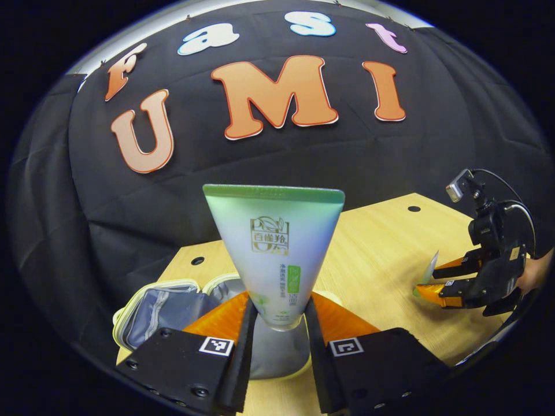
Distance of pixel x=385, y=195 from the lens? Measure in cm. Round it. Its depth is about 72 cm.
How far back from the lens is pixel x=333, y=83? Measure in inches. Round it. 19 in from the camera.
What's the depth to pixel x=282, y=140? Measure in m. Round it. Approximately 0.57 m.
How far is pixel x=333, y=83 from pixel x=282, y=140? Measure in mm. Straight line: 312 mm.
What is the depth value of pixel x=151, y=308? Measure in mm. Pixel x=151, y=308 sits about 305 mm away.
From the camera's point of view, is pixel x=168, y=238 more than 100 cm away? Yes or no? No
